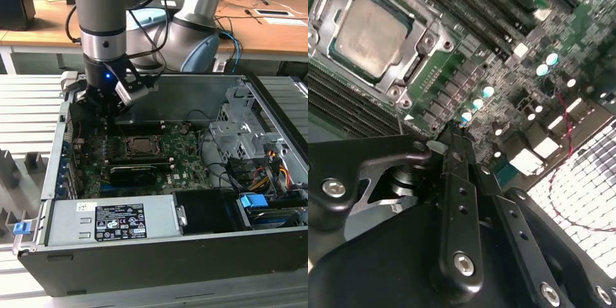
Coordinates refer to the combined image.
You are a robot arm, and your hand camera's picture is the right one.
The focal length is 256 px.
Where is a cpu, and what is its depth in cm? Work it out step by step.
Location: (370, 36)
Endpoints: (344, 20), (396, 54)
Apparent size = √((396 - 344)² + (54 - 20)²) = 62 px
Real size ≈ 4.0 cm
Depth = focal length · real size / apparent size = 256 · 4.0 / 62 = 16.5 cm
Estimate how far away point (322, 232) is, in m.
0.068
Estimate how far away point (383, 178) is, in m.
0.108
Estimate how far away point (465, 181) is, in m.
0.098
